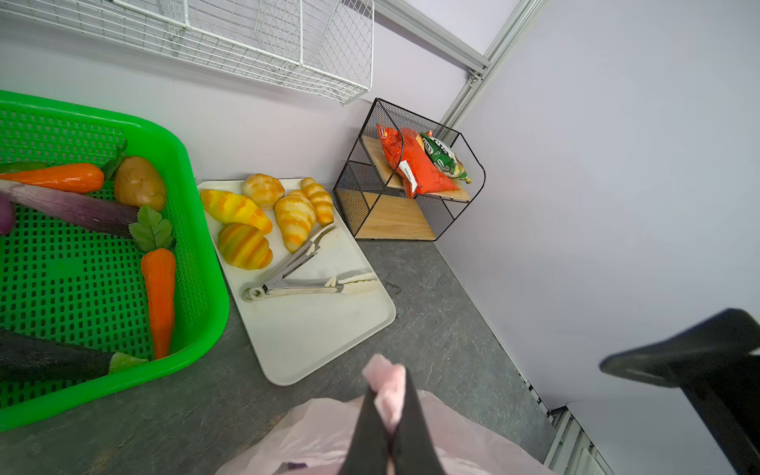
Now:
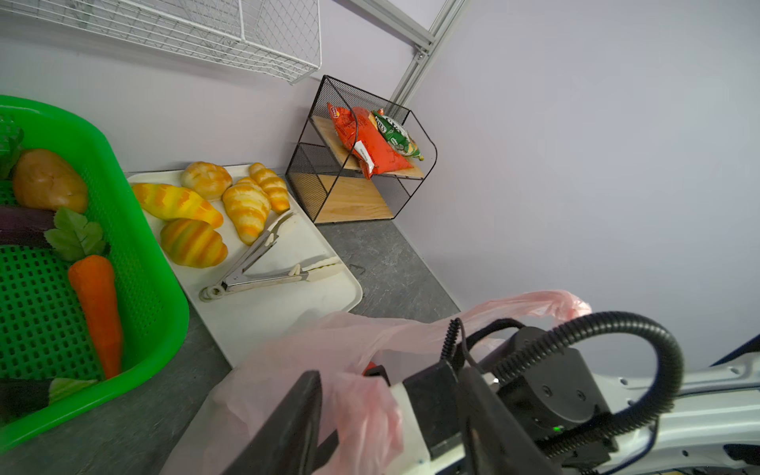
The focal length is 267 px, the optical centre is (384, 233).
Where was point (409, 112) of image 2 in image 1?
[458, 134]
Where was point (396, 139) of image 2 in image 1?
[442, 161]
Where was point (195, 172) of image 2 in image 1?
[254, 182]
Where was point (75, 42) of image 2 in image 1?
[173, 71]
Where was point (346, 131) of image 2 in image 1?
[392, 151]
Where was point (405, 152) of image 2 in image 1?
[451, 174]
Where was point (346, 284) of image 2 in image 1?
[380, 301]
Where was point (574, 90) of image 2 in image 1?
[649, 113]
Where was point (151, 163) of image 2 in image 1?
[219, 173]
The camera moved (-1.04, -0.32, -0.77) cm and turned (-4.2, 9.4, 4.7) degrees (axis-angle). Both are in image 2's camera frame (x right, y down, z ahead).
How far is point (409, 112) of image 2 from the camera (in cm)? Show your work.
Same point in image 1: (458, 134)
Lens distortion: small
With the camera's turn undone = (458, 134) rotated by (4.2, -9.4, -4.7) degrees = (405, 110)
Disparity in x = 405 − 409 = -4 px, too small to triangulate
Estimated depth ≈ 76.0 cm
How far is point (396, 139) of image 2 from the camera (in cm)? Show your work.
Same point in image 1: (442, 161)
Lens distortion: small
With the camera's turn undone = (442, 161) rotated by (4.2, -9.4, -4.7) degrees = (391, 138)
Disparity in x = 391 − 396 = -5 px, too small to triangulate
Estimated depth ≈ 64.0 cm
